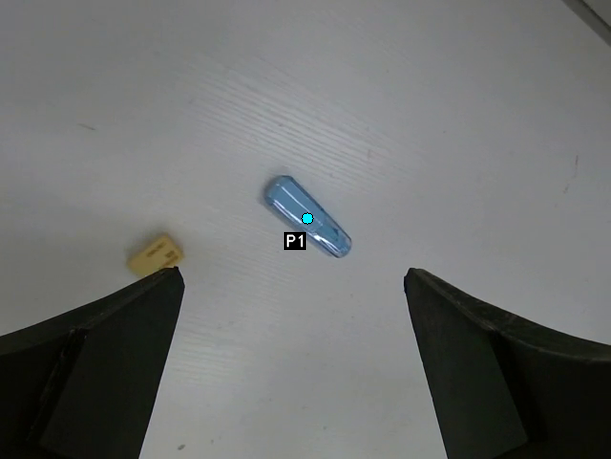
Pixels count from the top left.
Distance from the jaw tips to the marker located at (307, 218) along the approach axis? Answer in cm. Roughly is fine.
11
